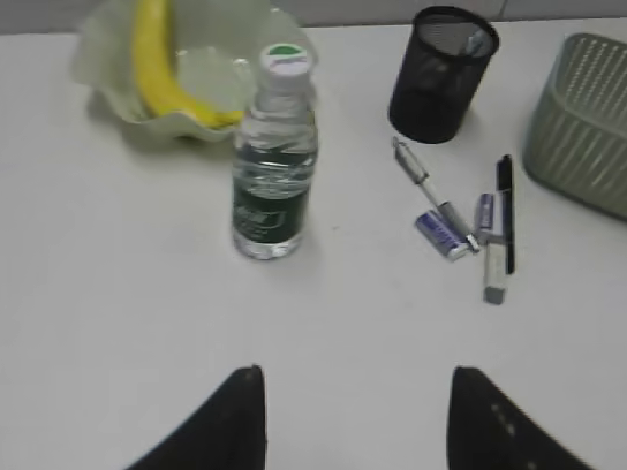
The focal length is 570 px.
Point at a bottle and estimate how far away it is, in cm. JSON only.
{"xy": [278, 135], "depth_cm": 35.3}
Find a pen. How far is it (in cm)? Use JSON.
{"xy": [506, 184], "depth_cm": 54.3}
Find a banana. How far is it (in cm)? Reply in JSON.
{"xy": [163, 95], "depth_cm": 49.6}
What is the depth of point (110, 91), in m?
0.483
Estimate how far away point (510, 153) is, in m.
0.581
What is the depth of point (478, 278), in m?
0.478
